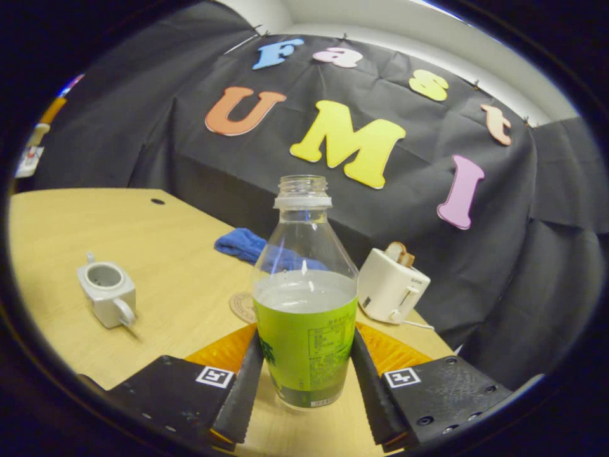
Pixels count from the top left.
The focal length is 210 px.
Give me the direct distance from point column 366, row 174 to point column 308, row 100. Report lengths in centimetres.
~44.4 centimetres
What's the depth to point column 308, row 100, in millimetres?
~695 millimetres
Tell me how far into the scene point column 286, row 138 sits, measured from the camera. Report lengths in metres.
~0.713 metres
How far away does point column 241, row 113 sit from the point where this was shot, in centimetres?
~73.5 centimetres
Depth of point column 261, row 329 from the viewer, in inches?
~3.8 inches
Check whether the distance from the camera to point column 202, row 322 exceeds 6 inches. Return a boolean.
true
